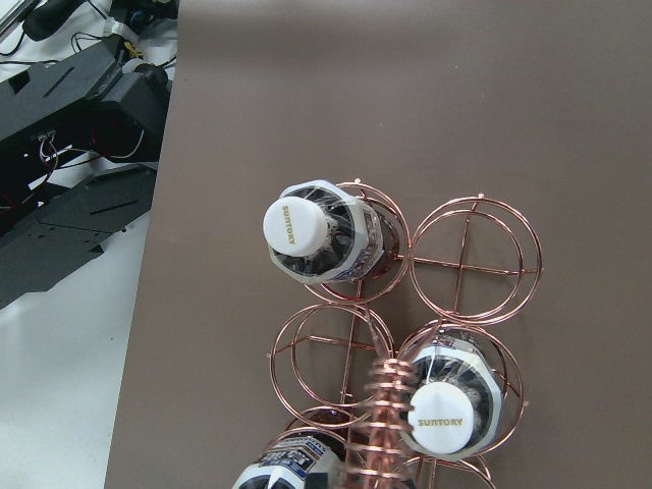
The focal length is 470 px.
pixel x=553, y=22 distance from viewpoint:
43 centimetres
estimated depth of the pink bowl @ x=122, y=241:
not in view
